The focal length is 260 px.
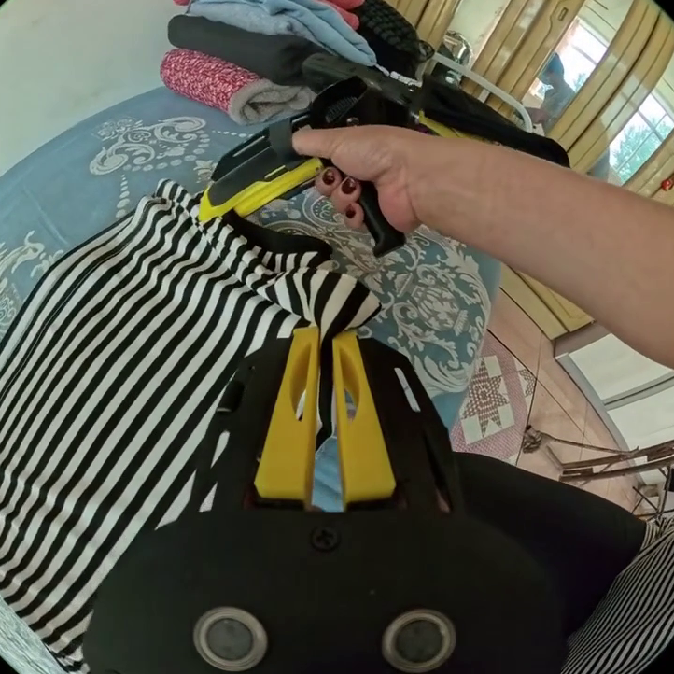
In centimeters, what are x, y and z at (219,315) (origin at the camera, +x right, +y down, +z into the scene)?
(-10.3, -1.9, 21.8)

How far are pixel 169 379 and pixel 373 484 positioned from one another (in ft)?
0.635

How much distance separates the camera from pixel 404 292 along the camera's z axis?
0.932ft

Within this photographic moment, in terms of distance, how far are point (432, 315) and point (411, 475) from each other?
0.240 m

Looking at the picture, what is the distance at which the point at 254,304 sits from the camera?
0.720ft

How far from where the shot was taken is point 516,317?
1.150 m

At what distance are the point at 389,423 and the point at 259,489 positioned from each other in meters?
0.044

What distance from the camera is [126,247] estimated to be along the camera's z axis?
0.218m

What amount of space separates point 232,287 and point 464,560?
23.8 cm

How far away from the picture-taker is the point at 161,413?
6.95 inches

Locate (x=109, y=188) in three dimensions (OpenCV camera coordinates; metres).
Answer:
(-0.308, -0.207, 0.242)

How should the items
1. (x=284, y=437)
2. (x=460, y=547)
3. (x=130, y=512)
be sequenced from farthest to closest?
(x=130, y=512) → (x=284, y=437) → (x=460, y=547)

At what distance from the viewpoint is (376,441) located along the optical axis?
0.244 ft

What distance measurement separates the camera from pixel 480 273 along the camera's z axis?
33.9 cm

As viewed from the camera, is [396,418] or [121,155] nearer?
[396,418]

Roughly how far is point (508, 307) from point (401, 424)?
1374 millimetres

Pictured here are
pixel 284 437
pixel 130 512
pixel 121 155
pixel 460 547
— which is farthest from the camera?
pixel 121 155

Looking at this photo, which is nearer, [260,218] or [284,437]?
[284,437]

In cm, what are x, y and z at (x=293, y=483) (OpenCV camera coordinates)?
(-1.1, 3.8, 6.3)

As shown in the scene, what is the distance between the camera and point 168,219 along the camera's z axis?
9.24 inches

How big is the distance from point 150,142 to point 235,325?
1.264 ft

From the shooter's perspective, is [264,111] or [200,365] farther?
[264,111]

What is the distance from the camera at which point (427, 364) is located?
25.4cm
